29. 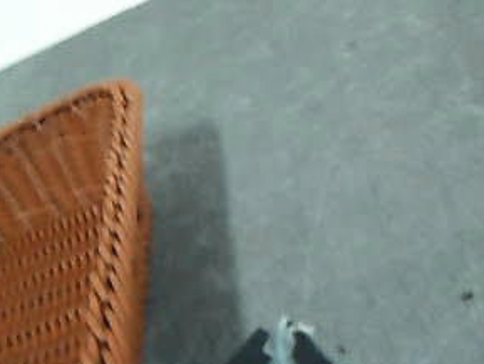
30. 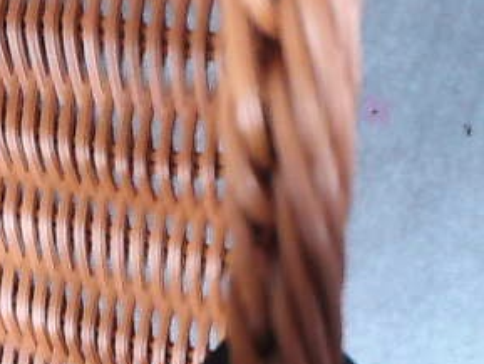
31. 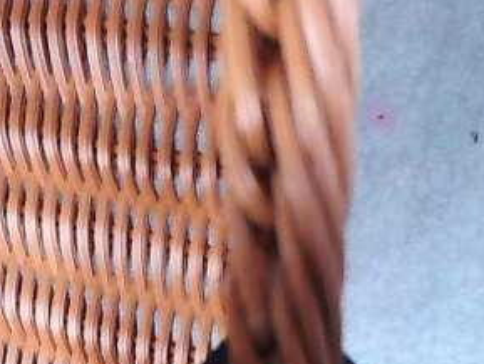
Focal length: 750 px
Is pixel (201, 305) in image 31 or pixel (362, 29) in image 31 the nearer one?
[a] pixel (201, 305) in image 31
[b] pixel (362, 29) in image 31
a
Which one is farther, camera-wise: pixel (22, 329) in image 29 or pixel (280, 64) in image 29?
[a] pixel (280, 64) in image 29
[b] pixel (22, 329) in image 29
a
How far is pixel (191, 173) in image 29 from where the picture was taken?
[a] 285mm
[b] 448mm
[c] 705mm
b
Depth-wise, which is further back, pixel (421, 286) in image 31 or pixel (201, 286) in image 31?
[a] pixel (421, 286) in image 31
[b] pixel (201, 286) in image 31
a
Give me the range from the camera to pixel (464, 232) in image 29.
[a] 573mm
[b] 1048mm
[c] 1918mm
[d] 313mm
d
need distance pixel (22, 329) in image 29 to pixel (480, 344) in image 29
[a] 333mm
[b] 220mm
b
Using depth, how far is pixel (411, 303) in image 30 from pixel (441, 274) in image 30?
18mm
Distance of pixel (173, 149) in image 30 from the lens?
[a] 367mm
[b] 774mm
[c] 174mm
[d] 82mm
c
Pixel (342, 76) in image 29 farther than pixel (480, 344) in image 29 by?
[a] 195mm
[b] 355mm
a
